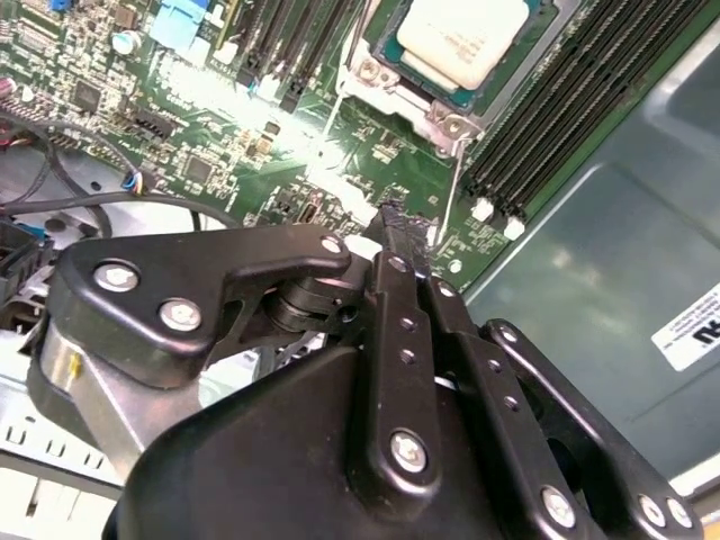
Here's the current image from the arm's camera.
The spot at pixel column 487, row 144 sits 22 centimeters from the camera.
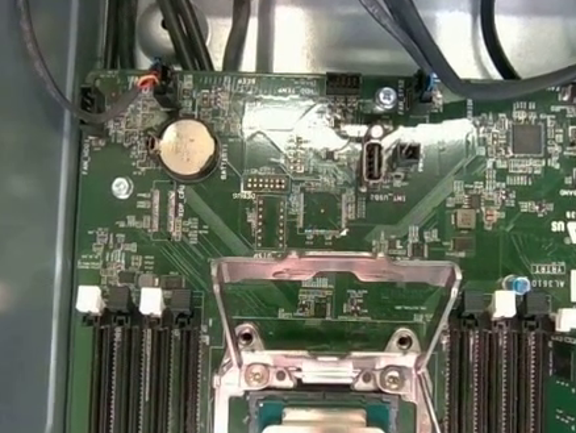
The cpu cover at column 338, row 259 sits 18 centimeters from the camera.
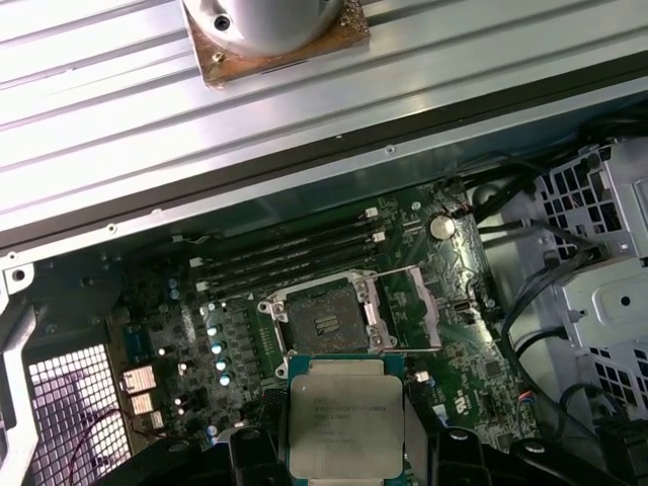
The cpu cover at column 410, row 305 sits 33 centimeters from the camera.
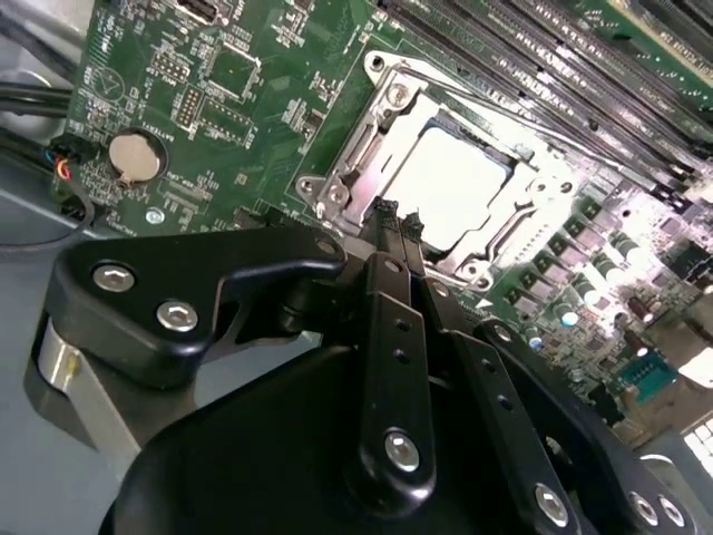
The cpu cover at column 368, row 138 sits 17 centimeters from the camera.
